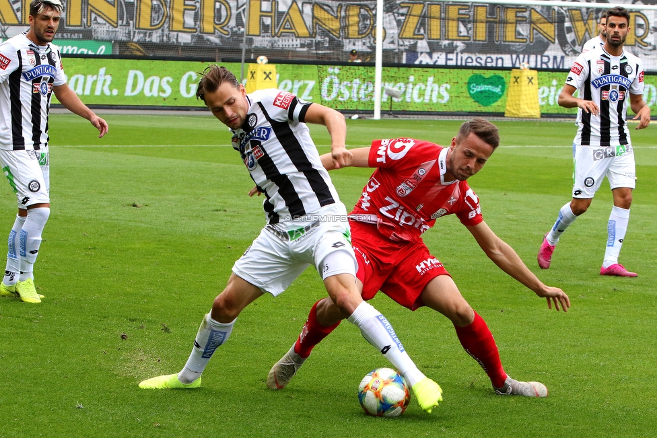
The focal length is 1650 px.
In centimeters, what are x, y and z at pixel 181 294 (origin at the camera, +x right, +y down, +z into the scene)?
(-115, 59, 1291)

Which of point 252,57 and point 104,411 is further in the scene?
point 252,57

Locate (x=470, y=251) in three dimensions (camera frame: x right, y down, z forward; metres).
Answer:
(1.46, 0.34, 16.94)

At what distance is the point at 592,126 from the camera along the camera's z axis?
16156 mm

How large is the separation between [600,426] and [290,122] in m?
2.21

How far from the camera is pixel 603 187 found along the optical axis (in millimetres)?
27406

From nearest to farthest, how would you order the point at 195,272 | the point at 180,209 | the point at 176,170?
the point at 195,272 < the point at 180,209 < the point at 176,170

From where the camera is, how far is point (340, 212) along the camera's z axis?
334 inches

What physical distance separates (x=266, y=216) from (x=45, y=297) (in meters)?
4.05

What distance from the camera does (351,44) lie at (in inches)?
2970

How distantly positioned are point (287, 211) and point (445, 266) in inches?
281

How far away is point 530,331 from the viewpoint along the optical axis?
11.4 metres

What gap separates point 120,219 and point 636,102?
246 inches

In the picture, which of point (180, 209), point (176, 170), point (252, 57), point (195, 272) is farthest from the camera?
point (252, 57)

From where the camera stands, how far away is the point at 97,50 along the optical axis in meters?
71.6

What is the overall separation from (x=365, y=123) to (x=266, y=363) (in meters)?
40.7

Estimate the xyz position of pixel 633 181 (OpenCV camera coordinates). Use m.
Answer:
(2.97, -0.37, 16.02)

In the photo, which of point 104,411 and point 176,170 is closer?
point 104,411

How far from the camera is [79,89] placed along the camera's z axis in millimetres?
52531

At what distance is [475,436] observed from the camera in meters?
7.56

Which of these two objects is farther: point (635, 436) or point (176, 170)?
point (176, 170)

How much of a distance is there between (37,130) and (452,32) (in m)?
66.7

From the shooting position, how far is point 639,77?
16.1 m
